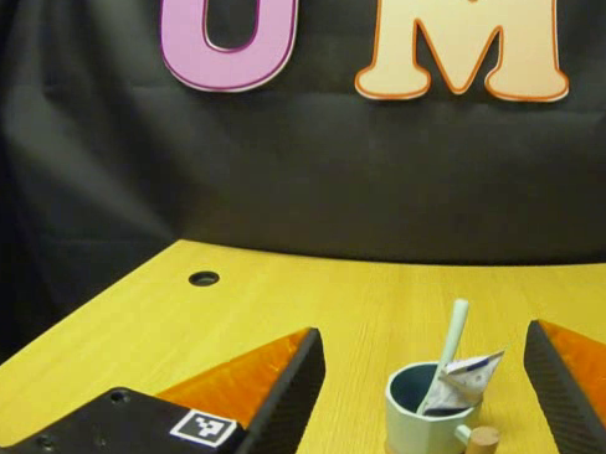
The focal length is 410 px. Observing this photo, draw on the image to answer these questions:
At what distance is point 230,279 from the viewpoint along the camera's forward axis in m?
0.679

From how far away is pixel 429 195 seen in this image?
63.8 cm

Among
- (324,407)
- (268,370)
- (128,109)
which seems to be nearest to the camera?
(268,370)

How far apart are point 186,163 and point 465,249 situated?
0.533 metres

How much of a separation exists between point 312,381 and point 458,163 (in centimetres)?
55.7

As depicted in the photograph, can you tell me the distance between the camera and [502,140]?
56.6cm

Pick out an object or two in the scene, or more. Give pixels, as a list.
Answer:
- pale toothbrush (455, 334)
- white toothpaste tube (470, 381)

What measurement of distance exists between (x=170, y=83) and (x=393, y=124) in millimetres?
394

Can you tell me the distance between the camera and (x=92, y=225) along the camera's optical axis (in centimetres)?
79.5

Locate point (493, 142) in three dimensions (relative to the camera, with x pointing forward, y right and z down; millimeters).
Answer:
(570, 304, -152)

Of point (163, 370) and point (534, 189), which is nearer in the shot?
point (163, 370)

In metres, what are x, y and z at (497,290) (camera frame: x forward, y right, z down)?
(0.583, 0.304, 0.128)

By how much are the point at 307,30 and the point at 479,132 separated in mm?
336

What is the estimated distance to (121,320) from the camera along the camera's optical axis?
54.7cm

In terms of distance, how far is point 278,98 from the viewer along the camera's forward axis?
0.606 m

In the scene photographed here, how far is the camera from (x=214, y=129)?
653mm

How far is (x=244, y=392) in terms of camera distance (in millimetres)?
108

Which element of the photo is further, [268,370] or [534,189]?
[534,189]
